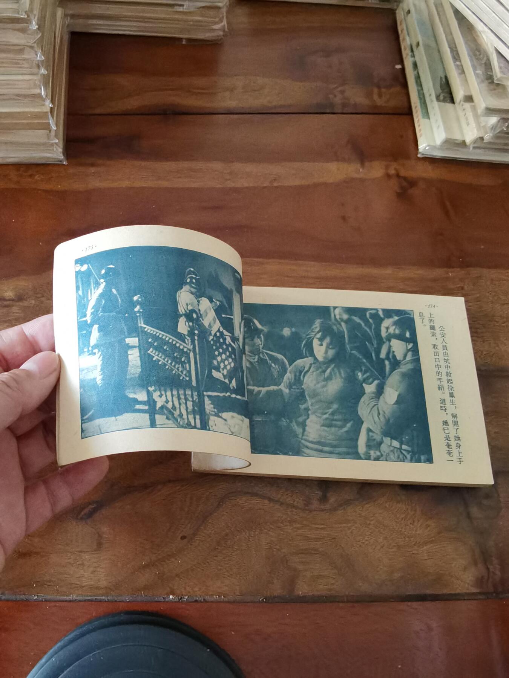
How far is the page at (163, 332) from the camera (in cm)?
21.2
